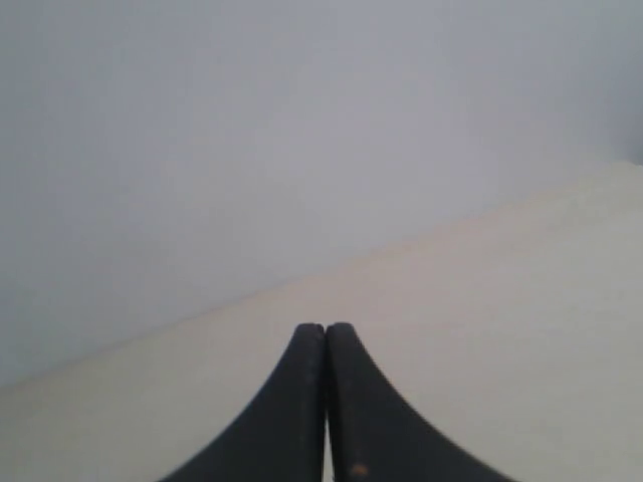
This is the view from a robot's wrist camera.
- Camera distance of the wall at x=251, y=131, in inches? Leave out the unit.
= 26.5
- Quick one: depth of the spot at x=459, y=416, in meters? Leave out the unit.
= 0.401
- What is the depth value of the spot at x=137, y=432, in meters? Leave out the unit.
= 0.557
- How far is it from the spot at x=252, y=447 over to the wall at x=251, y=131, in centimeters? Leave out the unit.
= 63.0
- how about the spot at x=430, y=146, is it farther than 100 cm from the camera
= no
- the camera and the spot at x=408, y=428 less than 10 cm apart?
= yes
